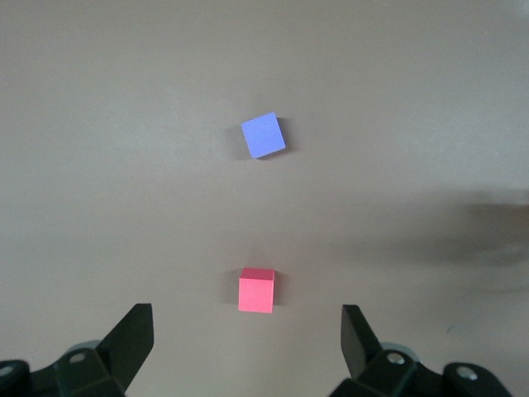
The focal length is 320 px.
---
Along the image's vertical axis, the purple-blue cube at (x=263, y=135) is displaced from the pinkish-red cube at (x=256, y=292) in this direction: up.
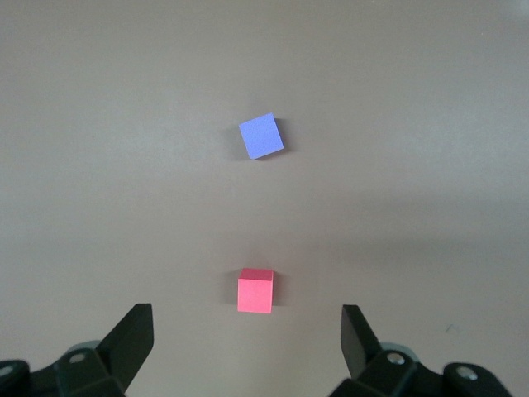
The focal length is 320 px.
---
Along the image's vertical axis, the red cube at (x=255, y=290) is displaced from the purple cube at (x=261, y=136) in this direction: down.
